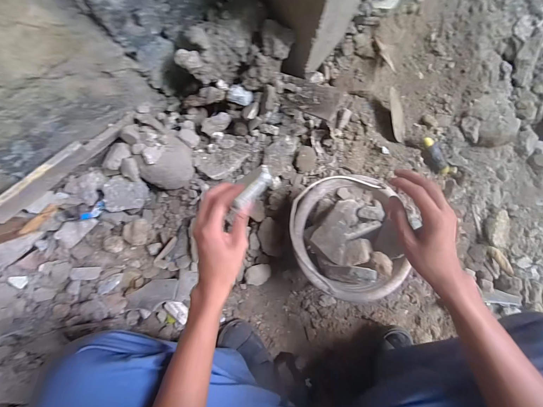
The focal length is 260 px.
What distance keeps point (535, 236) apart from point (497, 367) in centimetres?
62.6

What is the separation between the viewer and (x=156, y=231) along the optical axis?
1.995ft

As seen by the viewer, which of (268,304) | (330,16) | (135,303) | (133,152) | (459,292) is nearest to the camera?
(459,292)

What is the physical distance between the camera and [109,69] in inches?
16.53

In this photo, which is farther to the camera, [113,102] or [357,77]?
[357,77]

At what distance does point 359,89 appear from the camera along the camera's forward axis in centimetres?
62.2

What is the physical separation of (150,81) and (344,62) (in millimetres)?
417

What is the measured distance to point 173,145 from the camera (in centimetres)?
56.0

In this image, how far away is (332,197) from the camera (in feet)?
1.768

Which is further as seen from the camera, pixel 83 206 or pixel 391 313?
pixel 391 313

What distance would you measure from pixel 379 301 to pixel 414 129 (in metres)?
0.448

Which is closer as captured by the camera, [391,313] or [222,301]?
[222,301]

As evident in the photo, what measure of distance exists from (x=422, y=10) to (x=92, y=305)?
943 mm

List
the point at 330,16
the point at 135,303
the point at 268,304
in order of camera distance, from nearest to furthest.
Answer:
the point at 330,16, the point at 135,303, the point at 268,304

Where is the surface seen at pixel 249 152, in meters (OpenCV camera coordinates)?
(-0.046, -0.113, 0.592)

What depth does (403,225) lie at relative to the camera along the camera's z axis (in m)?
0.338

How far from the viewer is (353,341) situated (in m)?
0.640

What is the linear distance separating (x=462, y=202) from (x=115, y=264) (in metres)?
0.835

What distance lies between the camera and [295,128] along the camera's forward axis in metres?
0.599

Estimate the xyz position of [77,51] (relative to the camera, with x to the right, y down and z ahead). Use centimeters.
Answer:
(-25.5, -20.0, 36.6)

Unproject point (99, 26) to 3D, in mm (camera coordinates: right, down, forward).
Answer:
(-224, -232, 362)

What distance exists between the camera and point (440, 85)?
65.7 cm

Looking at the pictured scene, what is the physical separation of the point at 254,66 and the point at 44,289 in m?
0.589
